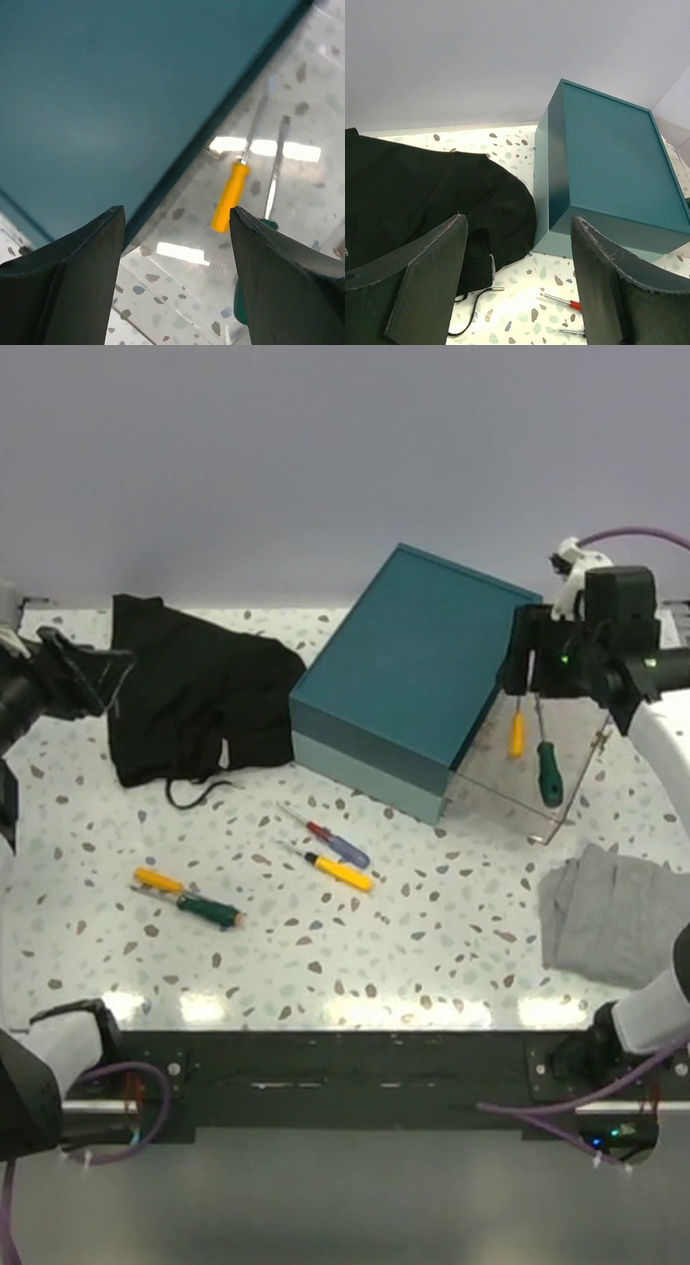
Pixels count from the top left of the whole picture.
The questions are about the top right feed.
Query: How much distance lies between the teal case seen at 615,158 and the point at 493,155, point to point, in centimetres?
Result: 26 centimetres
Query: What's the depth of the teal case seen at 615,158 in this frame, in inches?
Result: 19 inches
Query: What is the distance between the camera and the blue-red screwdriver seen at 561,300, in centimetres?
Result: 47 centimetres
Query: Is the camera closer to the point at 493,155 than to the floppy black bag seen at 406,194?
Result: no
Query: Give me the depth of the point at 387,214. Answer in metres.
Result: 0.43 metres
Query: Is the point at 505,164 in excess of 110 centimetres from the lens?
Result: no
